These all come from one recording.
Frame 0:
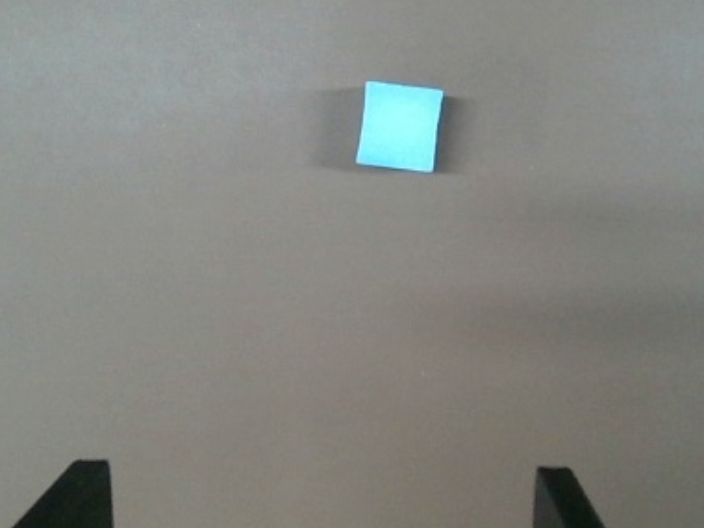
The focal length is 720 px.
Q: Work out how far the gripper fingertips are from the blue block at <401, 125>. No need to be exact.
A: About 402 millimeters.
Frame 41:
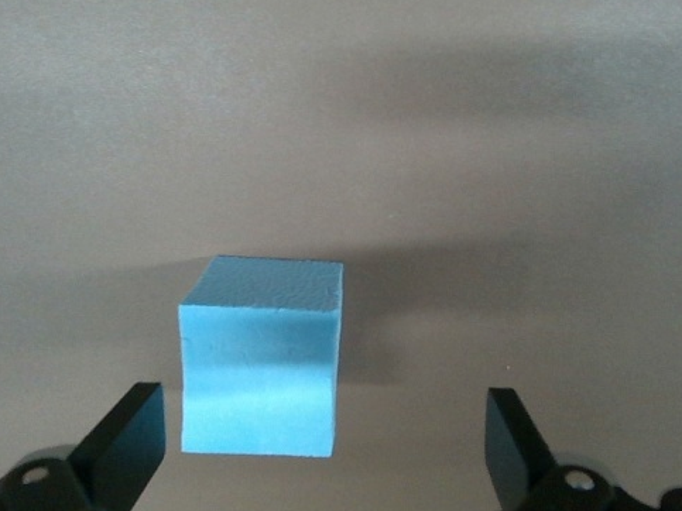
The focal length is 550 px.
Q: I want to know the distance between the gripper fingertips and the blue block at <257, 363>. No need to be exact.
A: About 43 millimeters.
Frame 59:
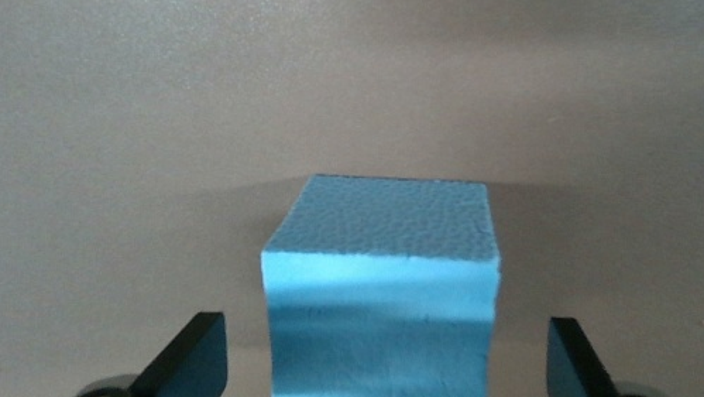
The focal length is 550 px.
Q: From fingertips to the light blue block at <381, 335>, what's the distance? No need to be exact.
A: About 37 millimeters.
